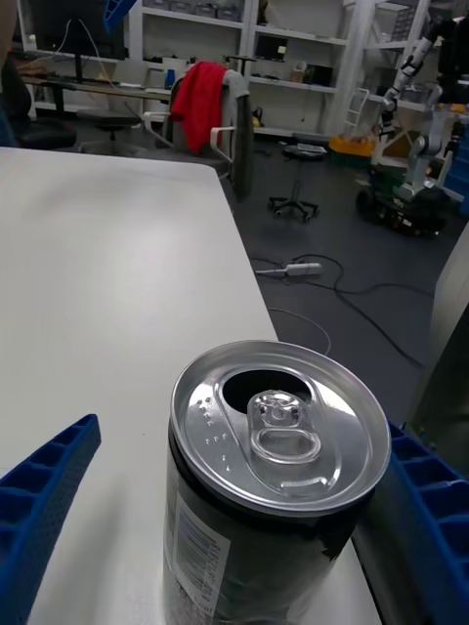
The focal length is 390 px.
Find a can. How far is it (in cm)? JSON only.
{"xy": [266, 472], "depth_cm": 7.9}
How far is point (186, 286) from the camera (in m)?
0.346
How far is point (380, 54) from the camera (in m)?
4.937
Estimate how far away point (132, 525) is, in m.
0.166
